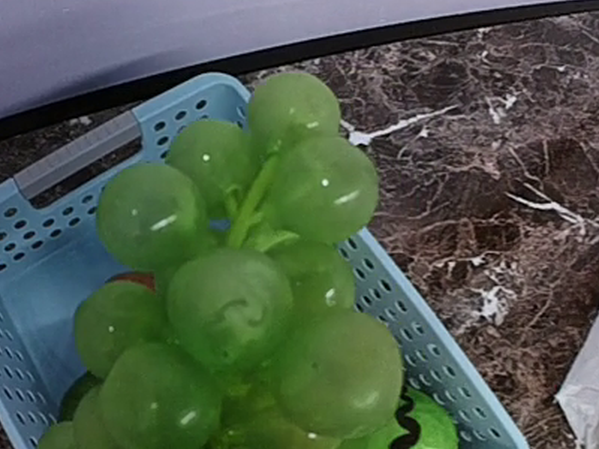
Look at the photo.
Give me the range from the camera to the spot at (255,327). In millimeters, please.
Approximately 72 millimeters.

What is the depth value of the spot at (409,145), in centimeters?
Approximately 40.1 centimeters.

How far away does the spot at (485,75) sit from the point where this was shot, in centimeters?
Approximately 44.7 centimeters.

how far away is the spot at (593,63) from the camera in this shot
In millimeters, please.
Approximately 484 millimeters.

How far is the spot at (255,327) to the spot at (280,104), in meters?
Approximately 0.043 meters.

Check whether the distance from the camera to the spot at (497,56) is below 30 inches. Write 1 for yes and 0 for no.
1

